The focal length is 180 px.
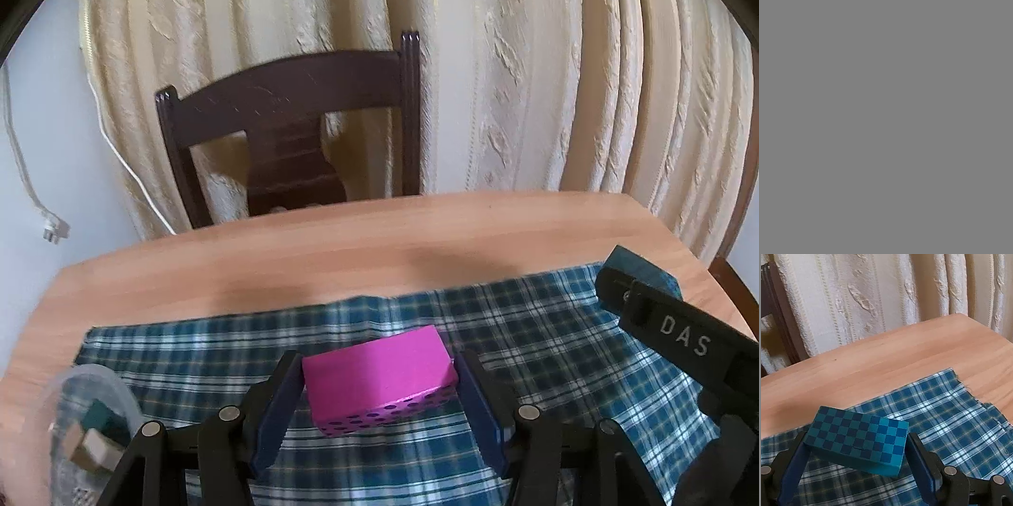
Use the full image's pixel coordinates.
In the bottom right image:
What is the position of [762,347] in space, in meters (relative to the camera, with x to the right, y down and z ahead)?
(-0.376, -0.106, 0.444)

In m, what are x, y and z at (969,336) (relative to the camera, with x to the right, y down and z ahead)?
(0.166, -0.085, 0.321)

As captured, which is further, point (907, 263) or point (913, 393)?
point (907, 263)

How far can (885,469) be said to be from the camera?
0.090 meters

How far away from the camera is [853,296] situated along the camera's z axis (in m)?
0.509

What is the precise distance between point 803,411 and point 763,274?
288 mm

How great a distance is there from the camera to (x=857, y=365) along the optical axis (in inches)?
11.48

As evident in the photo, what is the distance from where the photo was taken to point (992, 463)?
14.0 cm

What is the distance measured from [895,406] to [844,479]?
0.334ft

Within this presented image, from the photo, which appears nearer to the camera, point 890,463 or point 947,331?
point 890,463

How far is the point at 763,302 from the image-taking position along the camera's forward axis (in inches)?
10.94

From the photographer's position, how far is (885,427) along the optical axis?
0.336 ft

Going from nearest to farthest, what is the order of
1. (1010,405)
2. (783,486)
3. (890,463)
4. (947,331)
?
(783,486)
(890,463)
(1010,405)
(947,331)

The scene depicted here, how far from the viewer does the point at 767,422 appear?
0.704 feet

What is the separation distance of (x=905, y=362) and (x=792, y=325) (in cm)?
25.9

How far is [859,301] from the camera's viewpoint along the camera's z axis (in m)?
0.521

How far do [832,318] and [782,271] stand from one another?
171mm

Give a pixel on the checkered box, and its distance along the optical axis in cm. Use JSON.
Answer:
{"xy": [859, 442], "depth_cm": 9.5}
